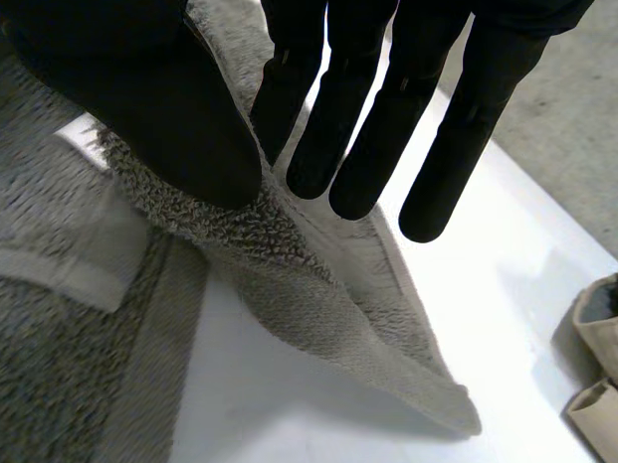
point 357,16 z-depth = 12 cm
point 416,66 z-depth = 12 cm
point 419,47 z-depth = 12 cm
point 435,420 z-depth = 16 cm
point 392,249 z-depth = 22 cm
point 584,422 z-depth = 20 cm
